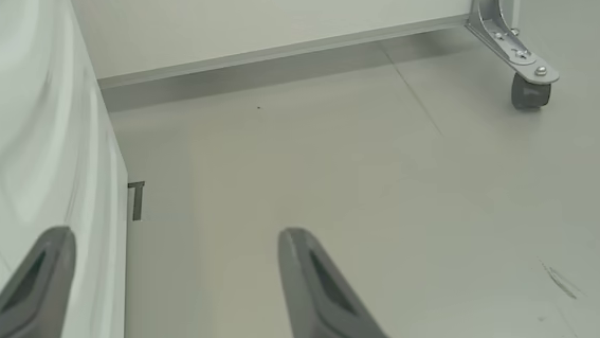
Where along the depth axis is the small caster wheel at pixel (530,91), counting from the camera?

82.1 cm

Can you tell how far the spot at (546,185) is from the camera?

72.5 cm

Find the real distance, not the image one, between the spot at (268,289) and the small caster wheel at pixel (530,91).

46.3 cm

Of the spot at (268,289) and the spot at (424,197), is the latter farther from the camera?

Yep

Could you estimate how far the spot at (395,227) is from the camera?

67.8 cm

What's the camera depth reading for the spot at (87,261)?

43.9 cm

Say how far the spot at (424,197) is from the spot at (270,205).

19.1 cm

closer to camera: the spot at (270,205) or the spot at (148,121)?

The spot at (270,205)

